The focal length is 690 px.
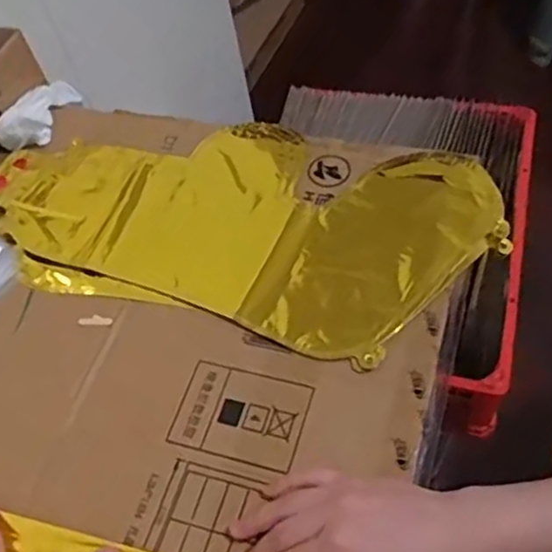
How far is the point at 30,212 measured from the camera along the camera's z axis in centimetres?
62.2

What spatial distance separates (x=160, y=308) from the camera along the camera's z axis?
1.806 feet

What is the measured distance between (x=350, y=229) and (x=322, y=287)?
58 millimetres

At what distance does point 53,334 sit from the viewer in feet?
1.816

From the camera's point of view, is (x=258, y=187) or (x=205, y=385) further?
(x=258, y=187)

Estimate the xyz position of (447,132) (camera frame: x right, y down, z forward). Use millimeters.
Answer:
(247, -207, 983)

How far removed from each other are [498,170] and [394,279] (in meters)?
0.507

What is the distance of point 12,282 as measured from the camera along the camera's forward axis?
0.581 meters

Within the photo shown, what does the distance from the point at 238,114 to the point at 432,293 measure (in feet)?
3.627

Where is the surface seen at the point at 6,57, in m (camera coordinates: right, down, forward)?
(-0.258, -0.210, 0.670)

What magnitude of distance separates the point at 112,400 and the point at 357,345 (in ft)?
0.609

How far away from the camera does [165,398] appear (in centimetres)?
50.9

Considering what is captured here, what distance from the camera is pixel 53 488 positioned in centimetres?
48.5

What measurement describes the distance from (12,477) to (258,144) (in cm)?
34.4

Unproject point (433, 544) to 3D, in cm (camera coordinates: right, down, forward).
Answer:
(9.0, 15.2, 39.1)

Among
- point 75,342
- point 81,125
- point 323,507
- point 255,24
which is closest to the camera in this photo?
point 323,507

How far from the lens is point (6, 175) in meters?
0.652

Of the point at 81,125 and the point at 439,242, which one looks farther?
the point at 81,125

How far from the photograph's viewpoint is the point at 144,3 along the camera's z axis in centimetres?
136.1

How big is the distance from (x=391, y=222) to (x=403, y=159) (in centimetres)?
7.6

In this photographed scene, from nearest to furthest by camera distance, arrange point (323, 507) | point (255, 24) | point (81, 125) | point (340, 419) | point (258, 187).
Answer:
point (323, 507), point (340, 419), point (258, 187), point (81, 125), point (255, 24)

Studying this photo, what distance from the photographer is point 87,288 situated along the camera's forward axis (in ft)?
1.879

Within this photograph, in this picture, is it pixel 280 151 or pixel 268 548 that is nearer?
pixel 268 548
